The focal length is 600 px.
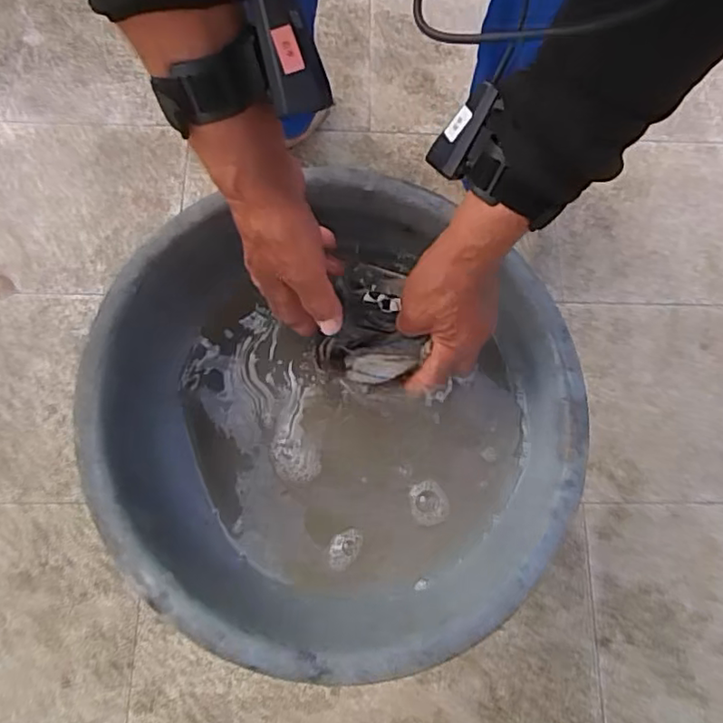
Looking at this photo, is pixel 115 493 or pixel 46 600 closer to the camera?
pixel 115 493

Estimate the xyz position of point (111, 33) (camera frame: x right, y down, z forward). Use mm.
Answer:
(-423, -556, 994)

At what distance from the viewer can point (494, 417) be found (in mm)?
517

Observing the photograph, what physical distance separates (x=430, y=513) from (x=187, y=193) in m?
0.664

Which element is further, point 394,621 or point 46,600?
point 46,600

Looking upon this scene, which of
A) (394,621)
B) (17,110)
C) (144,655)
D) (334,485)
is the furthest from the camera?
(17,110)

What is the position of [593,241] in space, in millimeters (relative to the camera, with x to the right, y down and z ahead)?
(357, -185, 902)

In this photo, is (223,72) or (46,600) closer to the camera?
(223,72)

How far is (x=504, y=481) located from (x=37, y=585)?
627mm

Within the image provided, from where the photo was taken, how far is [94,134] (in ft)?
3.121

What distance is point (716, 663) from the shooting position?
0.802 m

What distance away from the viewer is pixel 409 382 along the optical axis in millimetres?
511

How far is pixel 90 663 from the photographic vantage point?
77.7cm

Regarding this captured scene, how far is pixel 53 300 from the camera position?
0.887 metres

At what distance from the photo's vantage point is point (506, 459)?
1.685 feet

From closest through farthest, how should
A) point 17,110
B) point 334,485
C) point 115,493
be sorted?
point 115,493
point 334,485
point 17,110

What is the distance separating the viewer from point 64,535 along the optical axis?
31.86 inches

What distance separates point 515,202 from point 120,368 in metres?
0.301

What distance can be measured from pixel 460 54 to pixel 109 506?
92.3 centimetres

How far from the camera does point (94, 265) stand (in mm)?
897

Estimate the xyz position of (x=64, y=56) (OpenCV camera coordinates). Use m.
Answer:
(-0.496, -0.511, 0.987)

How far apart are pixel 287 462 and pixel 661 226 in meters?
0.762

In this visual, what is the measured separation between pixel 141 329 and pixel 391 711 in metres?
0.592
